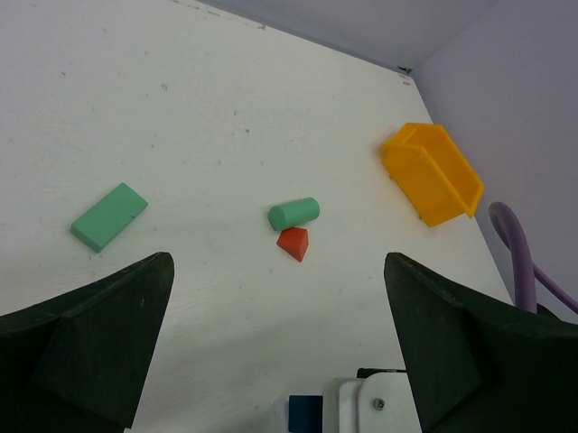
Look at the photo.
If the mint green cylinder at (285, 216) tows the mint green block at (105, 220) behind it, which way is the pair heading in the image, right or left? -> right
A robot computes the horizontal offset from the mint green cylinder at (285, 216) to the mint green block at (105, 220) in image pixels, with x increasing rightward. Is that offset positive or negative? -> negative
